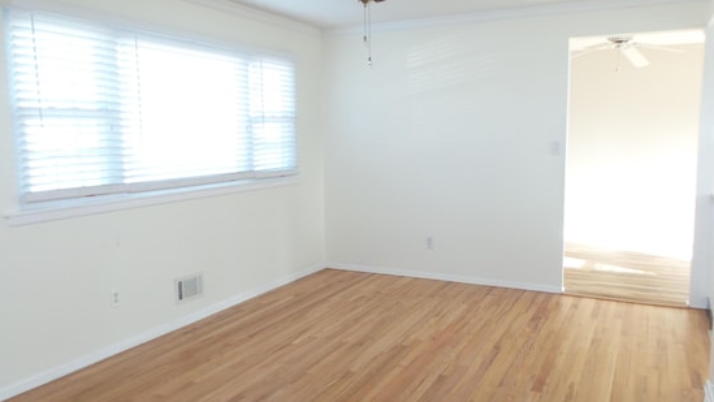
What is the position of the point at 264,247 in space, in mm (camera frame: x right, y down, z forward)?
(-860, 438, 5155)

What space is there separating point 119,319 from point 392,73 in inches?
134

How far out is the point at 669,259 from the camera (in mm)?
6137

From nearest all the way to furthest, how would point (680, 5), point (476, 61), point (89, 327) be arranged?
point (89, 327) < point (680, 5) < point (476, 61)

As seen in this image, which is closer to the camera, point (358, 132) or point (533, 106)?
point (533, 106)

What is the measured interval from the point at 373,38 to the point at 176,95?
2.31 meters

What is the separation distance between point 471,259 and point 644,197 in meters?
3.14

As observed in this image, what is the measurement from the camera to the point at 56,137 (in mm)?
3319

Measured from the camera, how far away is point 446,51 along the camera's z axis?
17.4 ft

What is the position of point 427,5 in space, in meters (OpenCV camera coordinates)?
(0.61, -1.69, 4.76)

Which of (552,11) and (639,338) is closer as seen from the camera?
(639,338)

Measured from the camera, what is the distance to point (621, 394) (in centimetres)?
303

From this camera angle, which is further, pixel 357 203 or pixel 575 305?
pixel 357 203

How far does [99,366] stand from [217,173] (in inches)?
68.0

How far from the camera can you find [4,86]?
3084mm

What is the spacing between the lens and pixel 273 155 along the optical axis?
17.2 feet

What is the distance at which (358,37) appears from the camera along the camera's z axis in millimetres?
5715

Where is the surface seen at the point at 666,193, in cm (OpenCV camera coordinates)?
(395, -10, 691)

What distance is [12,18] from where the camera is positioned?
10.1 ft

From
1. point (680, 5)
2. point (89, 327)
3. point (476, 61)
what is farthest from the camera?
point (476, 61)

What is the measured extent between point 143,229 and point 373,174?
258 centimetres

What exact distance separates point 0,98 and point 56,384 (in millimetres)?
1673

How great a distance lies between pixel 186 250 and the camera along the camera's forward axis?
4303mm
